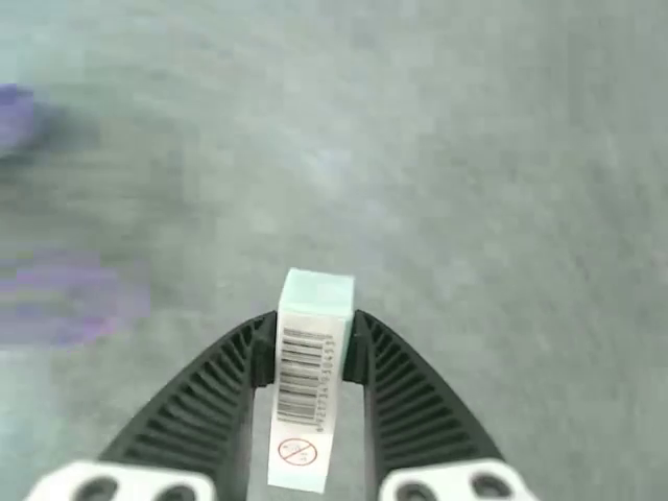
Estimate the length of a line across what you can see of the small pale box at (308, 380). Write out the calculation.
Actual span ≈ 1.7 cm
Edge pixels: (275, 376), (338, 385)
Span in pixels = √((338 - 275)² + (385 - 376)²) = 64 px
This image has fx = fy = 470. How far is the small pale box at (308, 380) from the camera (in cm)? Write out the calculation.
Distance from the camera = focal length · actual span / span in pixels = 470 · 1.7 / 64 = 12.5 cm
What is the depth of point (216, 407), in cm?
9.4
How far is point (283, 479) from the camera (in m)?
0.144
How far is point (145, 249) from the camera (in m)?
0.264
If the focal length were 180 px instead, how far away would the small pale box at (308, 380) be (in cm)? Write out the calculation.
Distance from the camera = focal length · actual span / span in pixels = 180 · 1.7 / 64 = 4.8 cm
